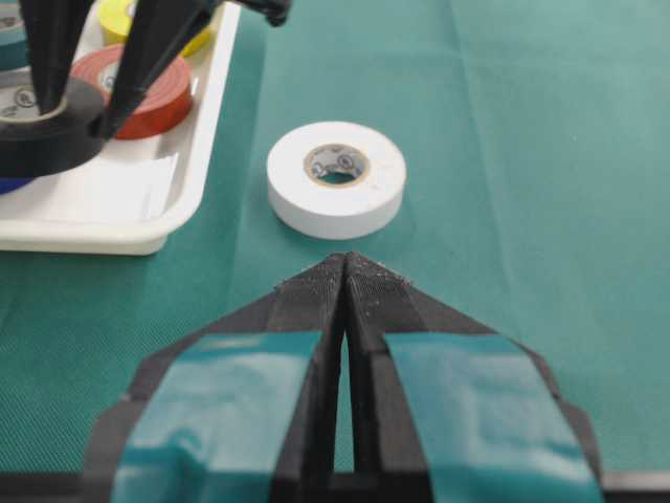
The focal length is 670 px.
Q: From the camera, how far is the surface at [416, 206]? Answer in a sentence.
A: Its depth is about 33.8 centimeters.
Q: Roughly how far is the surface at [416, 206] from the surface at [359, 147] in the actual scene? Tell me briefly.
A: 4.2 centimeters
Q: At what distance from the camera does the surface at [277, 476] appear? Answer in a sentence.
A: The depth is 6.7 centimeters.
